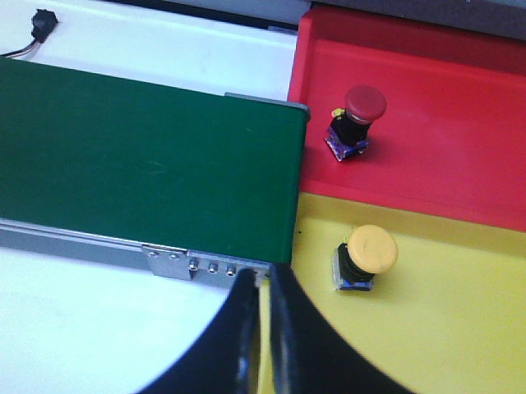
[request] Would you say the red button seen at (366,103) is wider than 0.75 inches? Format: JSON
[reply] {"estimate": true}
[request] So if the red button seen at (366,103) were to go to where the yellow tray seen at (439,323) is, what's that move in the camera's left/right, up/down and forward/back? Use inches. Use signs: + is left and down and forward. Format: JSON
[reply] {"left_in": -2.3, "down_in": 7.7, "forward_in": -0.5}
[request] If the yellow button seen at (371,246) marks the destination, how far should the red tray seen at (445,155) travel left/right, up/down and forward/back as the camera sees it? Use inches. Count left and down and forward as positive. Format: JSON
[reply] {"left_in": 4.5, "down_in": 3.1, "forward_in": -5.2}
